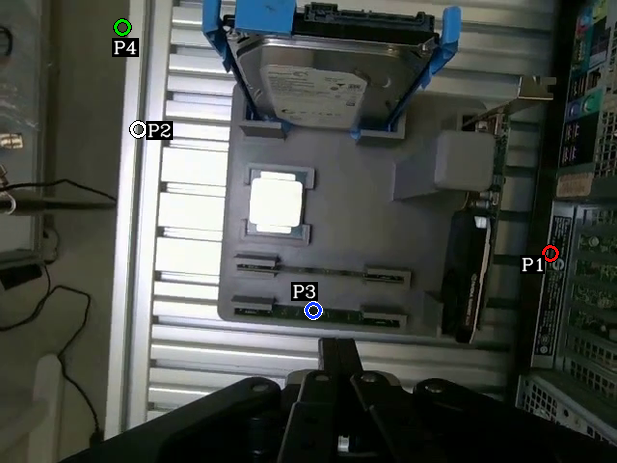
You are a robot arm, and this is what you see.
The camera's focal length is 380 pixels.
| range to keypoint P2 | 33.1 cm. |
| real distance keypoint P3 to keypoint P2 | 22.1 cm. |
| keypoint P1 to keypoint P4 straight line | 128.6 cm. |
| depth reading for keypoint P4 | 112.8 cm. |
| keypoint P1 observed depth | 31.4 cm. |
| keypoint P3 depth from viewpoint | 32.6 cm. |
